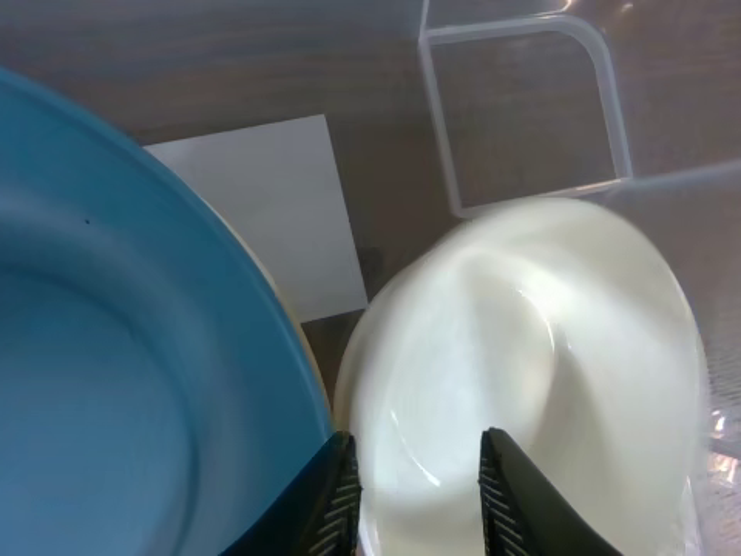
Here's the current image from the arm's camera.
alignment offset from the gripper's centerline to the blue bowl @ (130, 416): left: 8.6cm; down: 2.9cm
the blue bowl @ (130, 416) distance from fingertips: 10.0cm
